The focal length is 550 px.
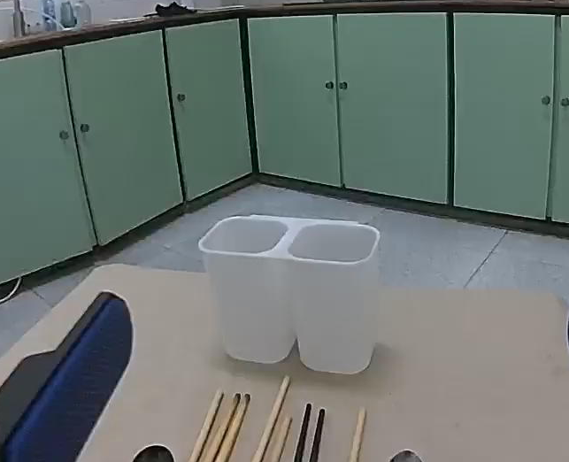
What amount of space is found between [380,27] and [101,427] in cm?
170.8

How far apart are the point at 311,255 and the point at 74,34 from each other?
1471mm

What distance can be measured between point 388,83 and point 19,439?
193.1cm

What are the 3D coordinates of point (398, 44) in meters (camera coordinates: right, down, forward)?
(0.395, -0.647, 1.786)

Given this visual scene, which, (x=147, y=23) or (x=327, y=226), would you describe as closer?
(x=327, y=226)

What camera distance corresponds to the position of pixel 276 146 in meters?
2.347

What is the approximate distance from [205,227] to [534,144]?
1234 mm

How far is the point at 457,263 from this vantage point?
64.85 inches

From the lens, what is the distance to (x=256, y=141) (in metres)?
2.415

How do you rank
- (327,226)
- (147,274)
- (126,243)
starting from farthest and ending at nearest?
(126,243)
(147,274)
(327,226)

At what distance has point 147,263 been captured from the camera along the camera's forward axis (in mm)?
1840

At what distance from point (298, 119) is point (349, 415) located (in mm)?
1888

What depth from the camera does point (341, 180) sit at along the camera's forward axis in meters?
2.193

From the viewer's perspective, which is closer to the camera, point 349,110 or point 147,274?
point 147,274

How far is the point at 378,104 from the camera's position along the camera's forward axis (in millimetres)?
1938

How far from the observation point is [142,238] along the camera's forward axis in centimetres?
201.3

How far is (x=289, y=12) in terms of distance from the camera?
202.8 centimetres

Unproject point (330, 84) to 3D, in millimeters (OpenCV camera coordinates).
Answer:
(175, -564, 2040)

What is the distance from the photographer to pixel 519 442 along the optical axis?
0.369m

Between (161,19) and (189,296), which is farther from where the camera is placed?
(161,19)

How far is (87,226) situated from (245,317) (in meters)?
1.460

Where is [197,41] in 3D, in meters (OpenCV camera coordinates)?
(-0.356, -0.737, 2.039)

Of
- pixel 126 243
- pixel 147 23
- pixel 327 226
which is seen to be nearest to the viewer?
pixel 327 226
